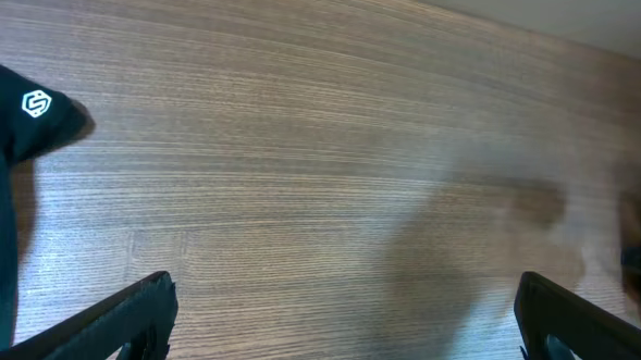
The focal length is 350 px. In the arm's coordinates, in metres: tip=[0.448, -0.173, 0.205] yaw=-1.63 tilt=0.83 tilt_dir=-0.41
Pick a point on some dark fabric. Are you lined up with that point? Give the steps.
Dark fabric: pixel (41, 120)
Where the gripper would land, going straight down: (254, 281)
Offset right in the image ≈ -0.160 m
Offset up in the image ≈ 0.109 m
Image right, in the arm's axes = (cos(yaw), sin(yaw)) = (cos(-1.63), sin(-1.63)) = (-0.059, -0.998)
Image up, in the arm's axes = (-sin(yaw), cos(yaw)) = (0.998, -0.059)
Move = offset right × image right + offset up × image up = -0.160 × (-0.059, -0.998) + 0.109 × (0.998, -0.059) = (0.118, 0.153) m
New position = tip + move = (0.448, -0.173) + (0.118, 0.153) = (0.566, -0.020) m
Distance to move = √(0.118² + 0.153²) = 0.193 m
Lined up (within 0.02 m)? 0.193 ≥ 0.02, so no
